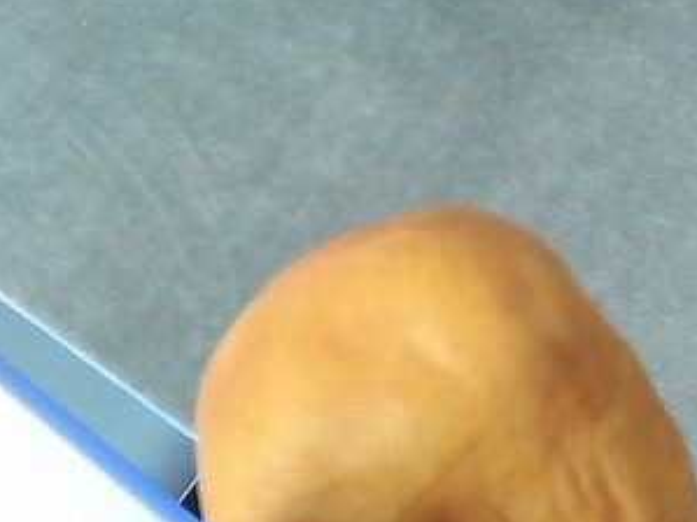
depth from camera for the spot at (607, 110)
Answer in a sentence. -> The spot at (607, 110) sits 12.5 inches from the camera.
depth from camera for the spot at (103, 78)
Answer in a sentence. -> The spot at (103, 78) sits 14.7 inches from the camera.
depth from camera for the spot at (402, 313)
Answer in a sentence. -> The spot at (402, 313) sits 4.2 inches from the camera.
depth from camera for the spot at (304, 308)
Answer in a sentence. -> The spot at (304, 308) sits 4.4 inches from the camera.
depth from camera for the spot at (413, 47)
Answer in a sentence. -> The spot at (413, 47) sits 13.4 inches from the camera.
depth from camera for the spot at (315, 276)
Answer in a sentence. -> The spot at (315, 276) sits 4.5 inches from the camera.
